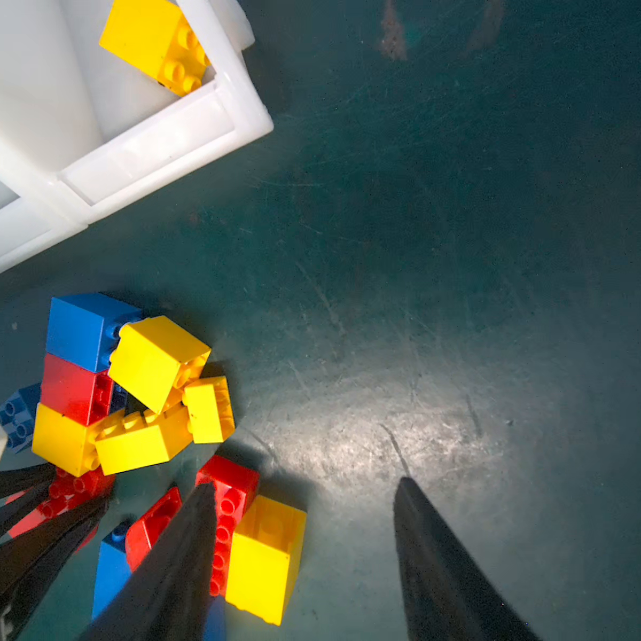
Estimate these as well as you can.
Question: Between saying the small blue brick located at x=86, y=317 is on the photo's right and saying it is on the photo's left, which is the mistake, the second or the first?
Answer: the first

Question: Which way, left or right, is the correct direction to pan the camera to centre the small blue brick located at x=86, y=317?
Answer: left

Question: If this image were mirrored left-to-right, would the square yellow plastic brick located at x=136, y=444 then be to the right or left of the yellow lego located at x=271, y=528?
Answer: right

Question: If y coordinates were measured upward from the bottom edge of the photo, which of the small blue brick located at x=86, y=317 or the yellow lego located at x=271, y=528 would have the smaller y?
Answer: the yellow lego

